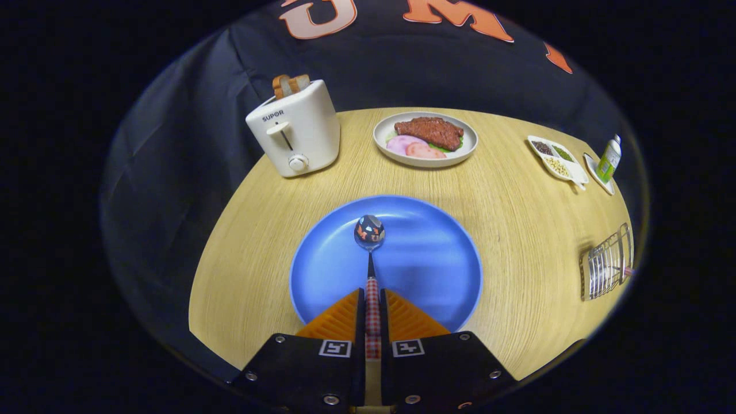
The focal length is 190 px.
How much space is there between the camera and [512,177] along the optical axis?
0.247 metres

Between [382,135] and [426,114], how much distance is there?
12.8 centimetres

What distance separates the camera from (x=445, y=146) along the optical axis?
297 mm

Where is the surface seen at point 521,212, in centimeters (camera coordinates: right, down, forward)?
(21.2, -0.4, 20.7)

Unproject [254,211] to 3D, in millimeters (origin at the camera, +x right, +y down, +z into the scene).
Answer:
(-217, -6, 297)

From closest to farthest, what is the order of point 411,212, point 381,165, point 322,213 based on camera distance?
point 411,212 < point 322,213 < point 381,165

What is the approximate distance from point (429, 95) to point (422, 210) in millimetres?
526

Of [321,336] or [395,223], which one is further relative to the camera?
[395,223]

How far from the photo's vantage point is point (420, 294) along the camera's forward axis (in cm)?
16.9

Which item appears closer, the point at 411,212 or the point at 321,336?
the point at 321,336

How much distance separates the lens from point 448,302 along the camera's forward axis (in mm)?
156

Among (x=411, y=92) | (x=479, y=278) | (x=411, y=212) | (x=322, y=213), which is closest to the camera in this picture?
(x=479, y=278)

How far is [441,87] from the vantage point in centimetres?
43.6

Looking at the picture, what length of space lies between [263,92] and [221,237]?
68.4cm

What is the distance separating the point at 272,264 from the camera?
227mm

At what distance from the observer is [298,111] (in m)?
0.218

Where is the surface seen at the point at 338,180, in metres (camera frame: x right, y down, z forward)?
(-0.057, -0.064, 0.304)

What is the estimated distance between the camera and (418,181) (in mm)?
274

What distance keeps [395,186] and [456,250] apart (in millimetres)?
141

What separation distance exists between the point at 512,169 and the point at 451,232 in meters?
0.204

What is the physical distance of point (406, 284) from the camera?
179mm

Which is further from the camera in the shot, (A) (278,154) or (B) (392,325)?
(A) (278,154)

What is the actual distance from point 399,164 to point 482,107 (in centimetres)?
47.3
